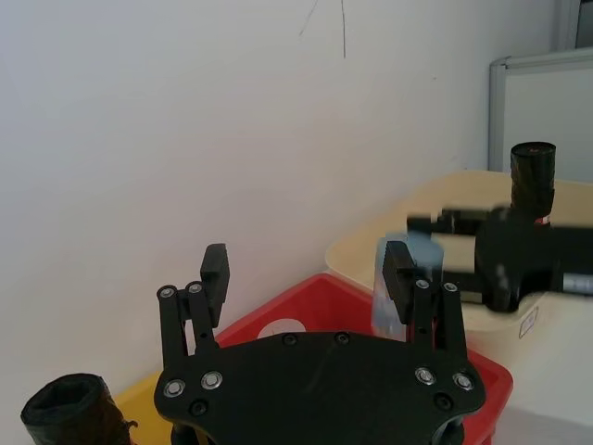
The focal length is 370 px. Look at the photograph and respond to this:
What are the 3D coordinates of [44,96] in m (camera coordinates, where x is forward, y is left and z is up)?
(0.307, 0.214, 0.102)

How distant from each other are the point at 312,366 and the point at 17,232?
0.346 metres

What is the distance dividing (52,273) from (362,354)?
1.200 ft

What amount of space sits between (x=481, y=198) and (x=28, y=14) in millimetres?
638

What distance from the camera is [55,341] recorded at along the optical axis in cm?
37.8

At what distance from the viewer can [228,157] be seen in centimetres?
42.8

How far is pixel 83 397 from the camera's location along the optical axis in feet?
0.762

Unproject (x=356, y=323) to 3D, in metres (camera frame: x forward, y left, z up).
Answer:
(0.424, -0.068, -0.123)

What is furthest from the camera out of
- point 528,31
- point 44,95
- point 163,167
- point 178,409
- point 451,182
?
point 528,31

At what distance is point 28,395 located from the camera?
1.219ft

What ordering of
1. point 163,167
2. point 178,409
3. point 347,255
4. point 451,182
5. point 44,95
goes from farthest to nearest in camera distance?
point 451,182 > point 347,255 > point 163,167 > point 44,95 > point 178,409

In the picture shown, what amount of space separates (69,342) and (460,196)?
60.9 centimetres

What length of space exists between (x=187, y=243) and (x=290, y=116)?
0.663 ft

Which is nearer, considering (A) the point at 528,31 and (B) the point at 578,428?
(B) the point at 578,428

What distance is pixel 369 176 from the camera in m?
0.586

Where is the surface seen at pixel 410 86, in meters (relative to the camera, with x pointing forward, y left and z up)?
(0.591, -0.184, 0.212)

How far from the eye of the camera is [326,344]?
0.114m

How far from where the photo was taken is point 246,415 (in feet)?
0.310

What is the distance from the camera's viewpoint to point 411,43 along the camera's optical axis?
1.855ft

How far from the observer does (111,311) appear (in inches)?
16.03

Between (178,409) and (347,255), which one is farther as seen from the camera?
(347,255)

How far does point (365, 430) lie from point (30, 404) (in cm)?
24.3

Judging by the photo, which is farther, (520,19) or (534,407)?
(520,19)
